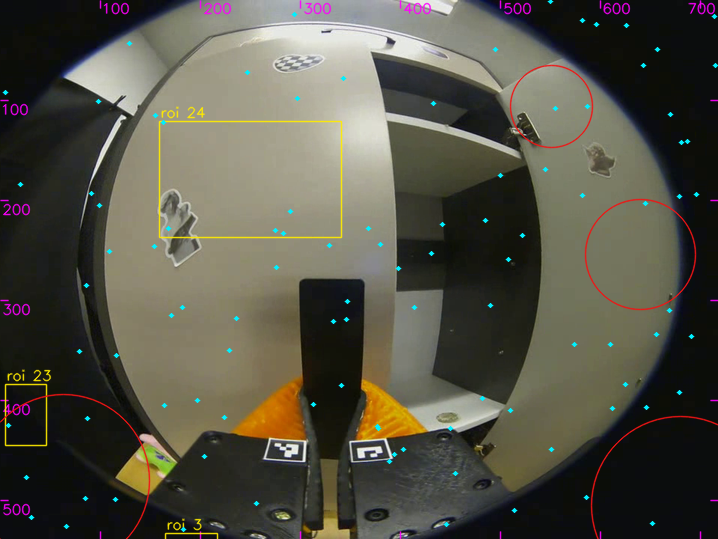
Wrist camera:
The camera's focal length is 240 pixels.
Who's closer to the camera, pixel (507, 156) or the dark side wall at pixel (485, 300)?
Pixel (507, 156).

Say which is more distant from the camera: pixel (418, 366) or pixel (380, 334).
Pixel (418, 366).

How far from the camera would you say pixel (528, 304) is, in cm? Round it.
26 centimetres.

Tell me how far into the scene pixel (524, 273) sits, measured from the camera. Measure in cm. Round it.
27 centimetres.

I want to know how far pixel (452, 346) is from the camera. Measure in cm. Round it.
45 centimetres.

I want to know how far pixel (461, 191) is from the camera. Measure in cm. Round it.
42 centimetres.

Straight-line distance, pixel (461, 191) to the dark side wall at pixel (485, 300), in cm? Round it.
24 centimetres.

